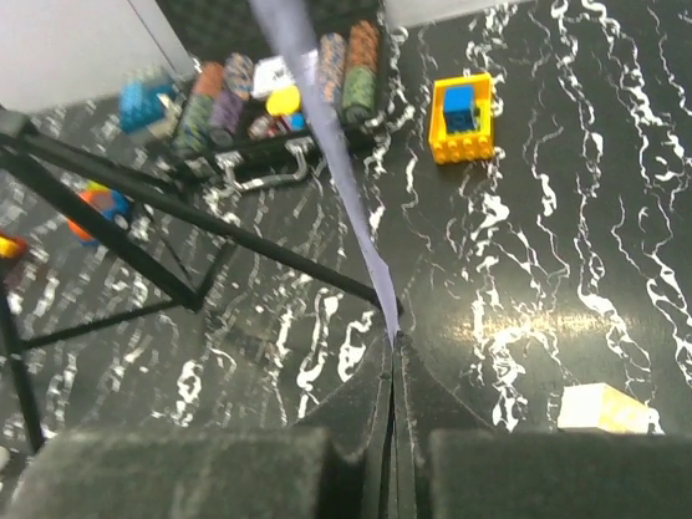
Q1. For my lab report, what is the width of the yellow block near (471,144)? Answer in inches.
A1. Approximately 2.7 in.

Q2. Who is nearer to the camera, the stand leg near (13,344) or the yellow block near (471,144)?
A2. It looks like the stand leg is nearer.

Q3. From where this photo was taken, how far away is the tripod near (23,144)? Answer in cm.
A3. Somewhere near 31.0 cm.

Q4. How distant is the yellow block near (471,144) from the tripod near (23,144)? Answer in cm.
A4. That's roughly 37.9 cm.

